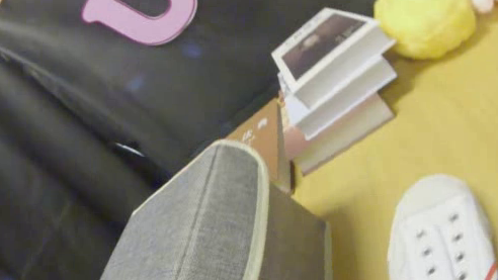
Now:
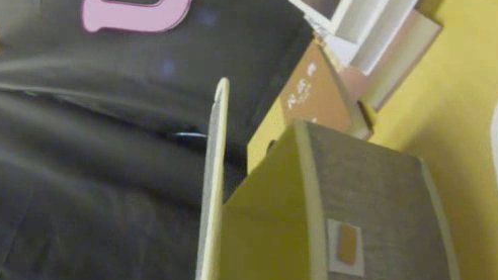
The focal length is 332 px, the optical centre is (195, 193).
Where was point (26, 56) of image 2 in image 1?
[19, 21]
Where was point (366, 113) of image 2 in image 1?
[294, 174]
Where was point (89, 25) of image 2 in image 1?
[86, 15]
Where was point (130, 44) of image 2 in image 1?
[113, 46]
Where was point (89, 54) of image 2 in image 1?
[74, 41]
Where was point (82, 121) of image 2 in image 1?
[36, 100]
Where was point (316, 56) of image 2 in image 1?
[271, 112]
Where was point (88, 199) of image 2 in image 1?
[8, 174]
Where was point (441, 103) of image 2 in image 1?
[365, 181]
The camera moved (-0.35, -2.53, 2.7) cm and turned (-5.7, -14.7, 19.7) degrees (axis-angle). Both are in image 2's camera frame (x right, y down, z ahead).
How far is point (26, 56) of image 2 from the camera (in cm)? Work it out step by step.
Match in image 1: (19, 21)
Lens distortion: too large to triangulate
Depth by eye ≈ 100.1 cm
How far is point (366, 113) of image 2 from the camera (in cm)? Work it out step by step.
Match in image 1: (294, 174)
Lens distortion: too large to triangulate
Depth by eye ≈ 42.5 cm
